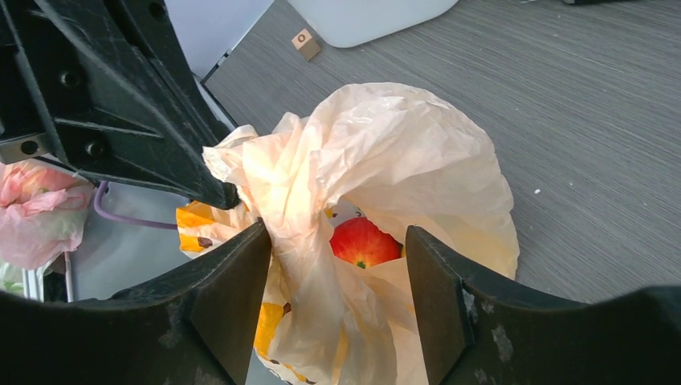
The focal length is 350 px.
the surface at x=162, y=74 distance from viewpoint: 5.3 in
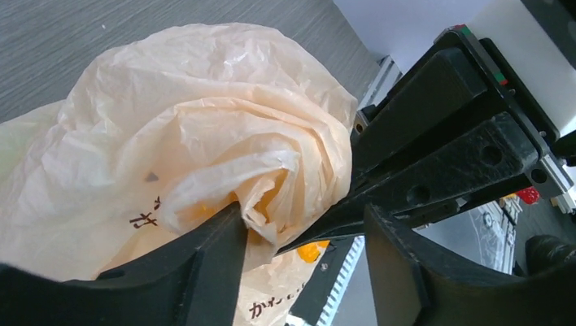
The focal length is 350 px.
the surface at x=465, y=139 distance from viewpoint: 5.0 in
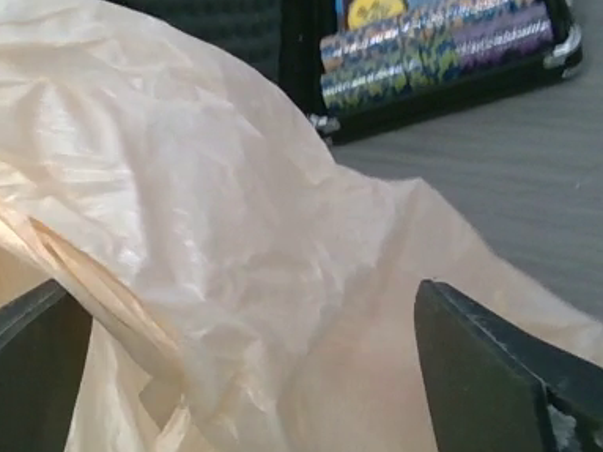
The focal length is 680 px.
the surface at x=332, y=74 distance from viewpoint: 21.6 in
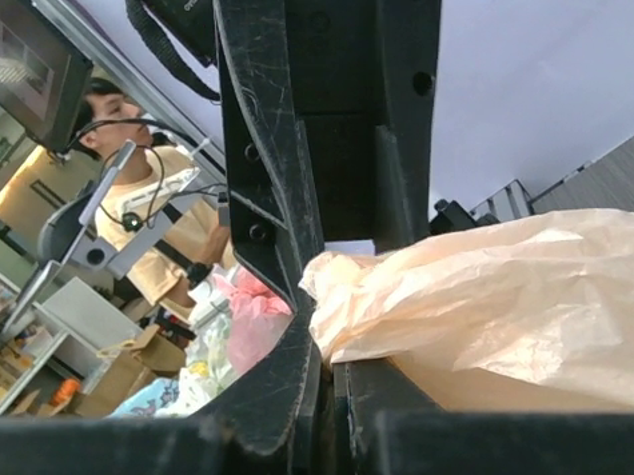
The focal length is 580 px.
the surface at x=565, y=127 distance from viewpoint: 29.3 in
